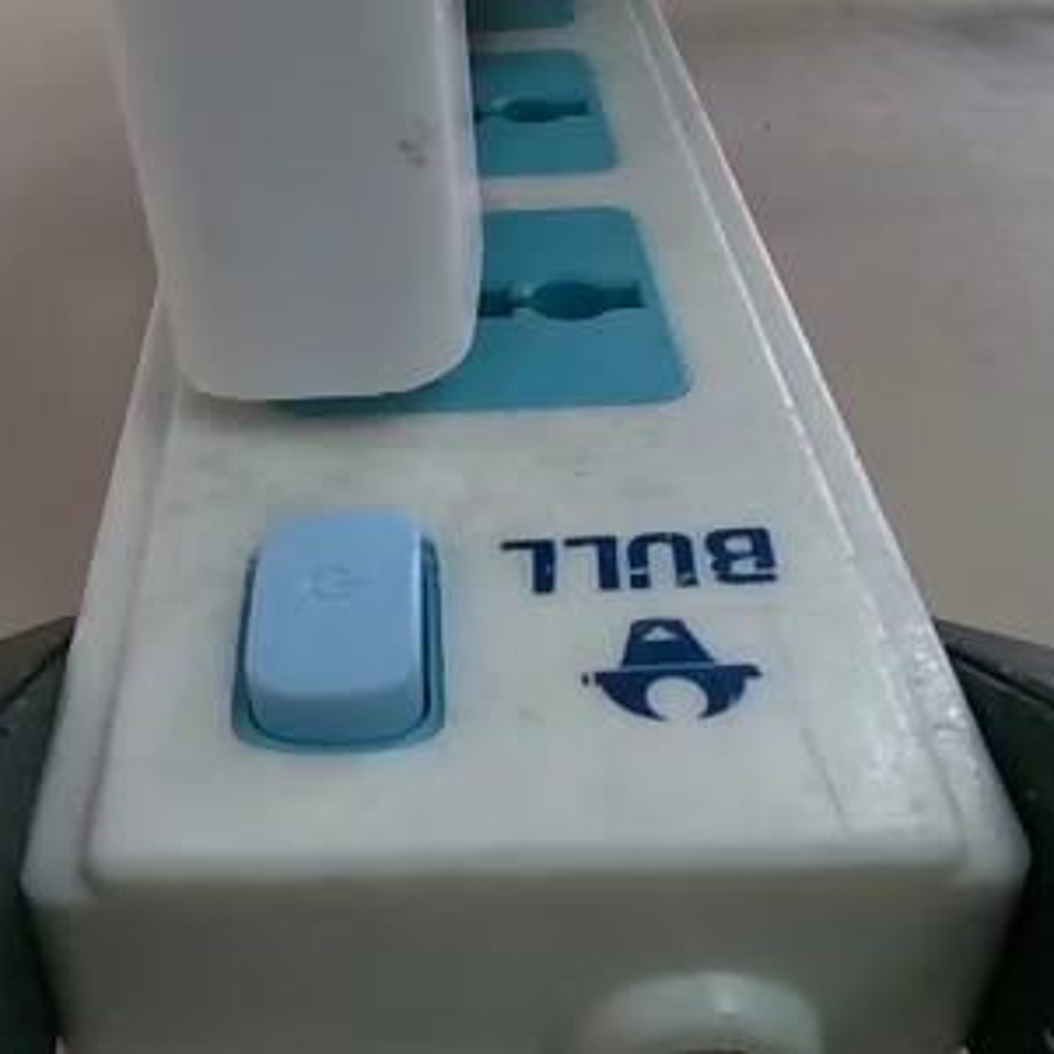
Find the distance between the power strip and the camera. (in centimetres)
8 cm.
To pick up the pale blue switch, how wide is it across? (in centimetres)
1 cm.
